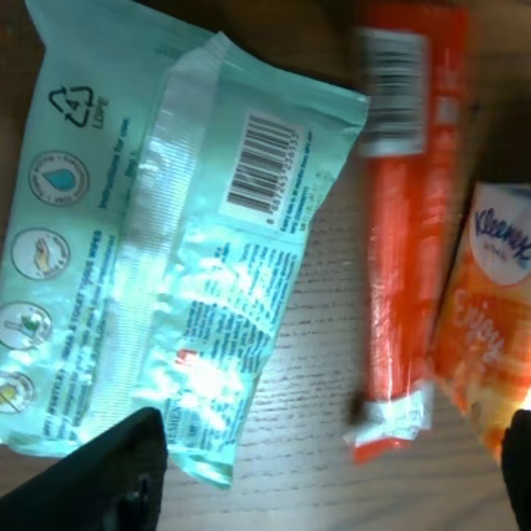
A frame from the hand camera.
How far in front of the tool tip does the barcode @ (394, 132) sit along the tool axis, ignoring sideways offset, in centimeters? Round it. About 7 cm.
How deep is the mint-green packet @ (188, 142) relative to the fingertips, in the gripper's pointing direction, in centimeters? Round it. About 5 cm.
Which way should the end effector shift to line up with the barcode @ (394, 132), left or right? Right.
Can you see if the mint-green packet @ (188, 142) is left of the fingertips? Yep.
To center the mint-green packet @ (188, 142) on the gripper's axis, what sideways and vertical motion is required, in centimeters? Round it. Left by 3 cm, up by 5 cm.
